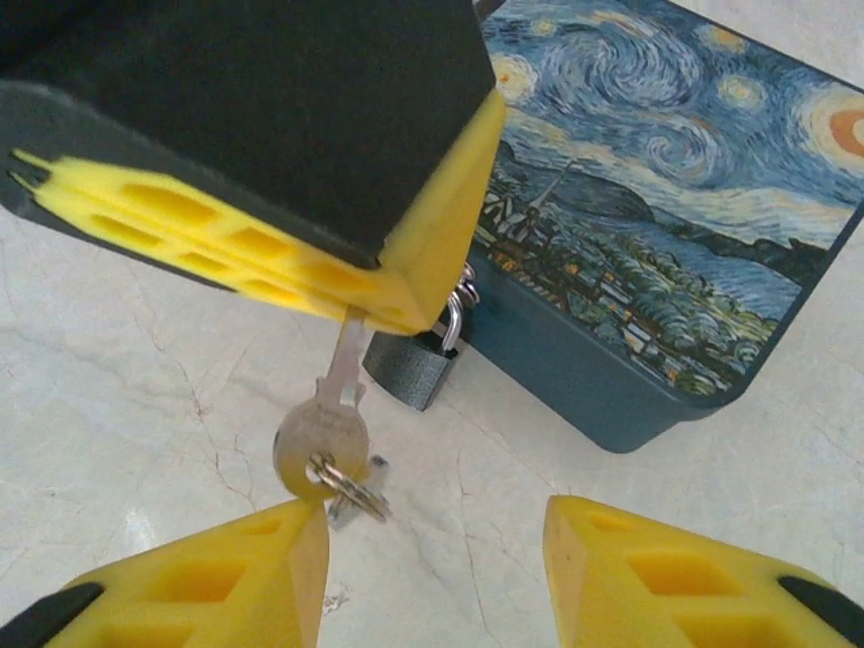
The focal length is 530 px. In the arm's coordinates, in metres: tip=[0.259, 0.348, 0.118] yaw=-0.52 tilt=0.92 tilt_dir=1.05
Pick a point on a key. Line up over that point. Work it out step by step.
Key: at (321, 438)
Where the gripper would land: (434, 558)
Gap right in the image ~ -0.019 m
Gap up in the image ~ 0.012 m
Image right, in the arm's axes = (cos(yaw), sin(yaw)) = (cos(-0.52), sin(-0.52)) = (0.868, -0.497)
Image up, in the arm's axes = (-sin(yaw), cos(yaw)) = (0.497, 0.868)
Move = gap right * image right + gap up * image up = -0.019 * (0.868, -0.497) + 0.012 * (0.497, 0.868) = (-0.011, 0.020) m
New position = tip + move = (0.259, 0.348) + (-0.011, 0.020) = (0.248, 0.368) m
Length of the move = sqrt((-0.011)**2 + 0.020**2) = 0.023 m
Already lined up (within 0.02 m)? 0.023 >= 0.02, so no
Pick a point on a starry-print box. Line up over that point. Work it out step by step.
Starry-print box: at (648, 258)
Where the gripper would land: (434, 558)
Gap right in the image ~ 0.060 m
Gap up in the image ~ 0.071 m
Image right, in the arm's axes = (cos(yaw), sin(yaw)) = (cos(-0.52), sin(-0.52)) = (0.868, -0.497)
Image up, in the arm's axes = (-sin(yaw), cos(yaw)) = (0.497, 0.868)
Move = gap right * image right + gap up * image up = 0.060 * (0.868, -0.497) + 0.071 * (0.497, 0.868) = (0.087, 0.032) m
New position = tip + move = (0.259, 0.348) + (0.087, 0.032) = (0.346, 0.380) m
Length of the move = sqrt(0.087**2 + 0.032**2) = 0.093 m
Already lined up (within 0.02 m)? 0.093 >= 0.02, so no
